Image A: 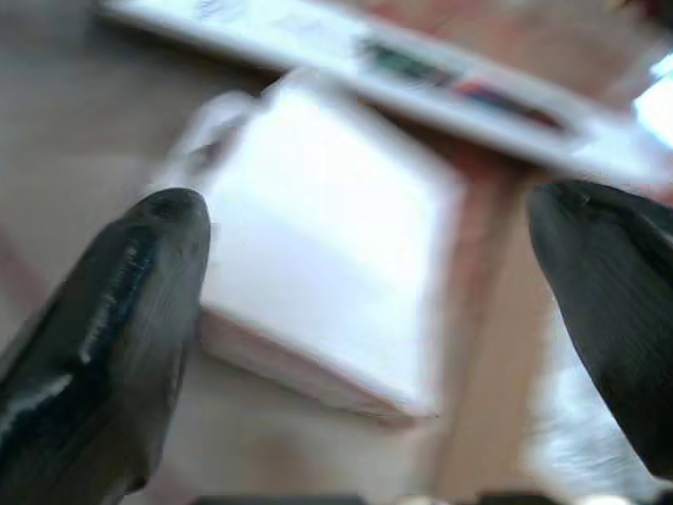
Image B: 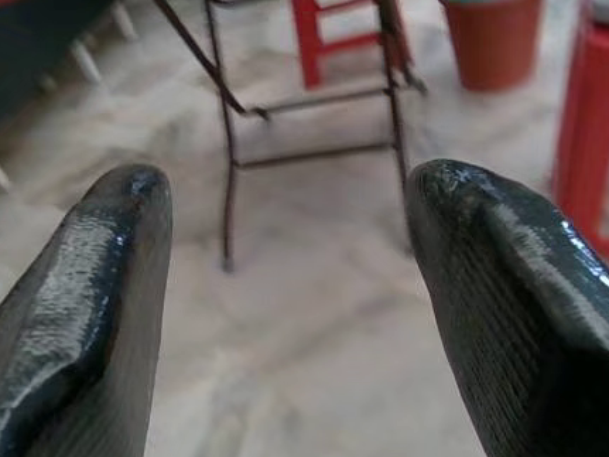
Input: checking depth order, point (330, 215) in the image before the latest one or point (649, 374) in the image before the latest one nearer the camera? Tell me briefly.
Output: It looks like point (649, 374) in the image before the latest one is nearer.
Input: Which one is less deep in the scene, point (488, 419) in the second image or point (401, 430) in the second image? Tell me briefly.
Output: It looks like point (488, 419) in the second image is nearer.
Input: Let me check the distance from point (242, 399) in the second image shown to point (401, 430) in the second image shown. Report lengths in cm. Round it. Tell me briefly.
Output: Around 28 centimetres.
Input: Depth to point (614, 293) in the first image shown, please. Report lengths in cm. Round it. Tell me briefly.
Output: 7 centimetres or so.
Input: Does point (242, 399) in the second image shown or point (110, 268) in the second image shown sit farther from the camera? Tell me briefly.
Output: Point (242, 399) in the second image shown is further away.
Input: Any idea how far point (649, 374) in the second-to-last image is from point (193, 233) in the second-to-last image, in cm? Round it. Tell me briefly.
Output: Roughly 7 centimetres in a straight line.
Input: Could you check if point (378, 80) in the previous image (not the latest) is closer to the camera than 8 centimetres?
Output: No.
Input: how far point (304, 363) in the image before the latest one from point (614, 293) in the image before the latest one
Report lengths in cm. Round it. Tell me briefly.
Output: The distance is about 6 centimetres.
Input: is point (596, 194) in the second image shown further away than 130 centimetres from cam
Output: No.
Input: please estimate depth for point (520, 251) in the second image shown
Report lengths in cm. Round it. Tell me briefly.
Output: About 7 centimetres.
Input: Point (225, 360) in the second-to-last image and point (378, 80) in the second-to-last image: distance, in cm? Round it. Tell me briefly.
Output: About 12 centimetres.
